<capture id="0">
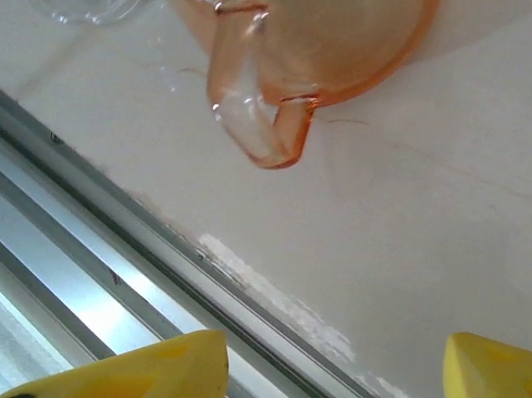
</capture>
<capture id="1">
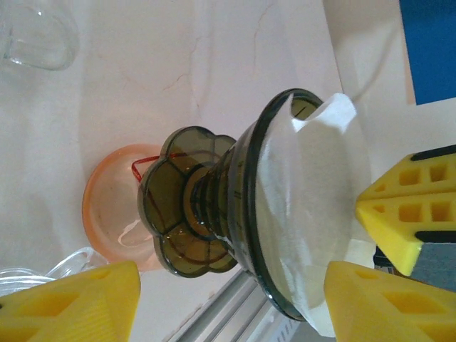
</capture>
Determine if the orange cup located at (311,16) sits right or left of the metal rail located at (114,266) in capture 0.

right

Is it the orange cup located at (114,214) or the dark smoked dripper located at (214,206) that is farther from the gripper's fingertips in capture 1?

the orange cup

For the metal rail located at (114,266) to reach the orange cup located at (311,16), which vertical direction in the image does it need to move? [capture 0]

up

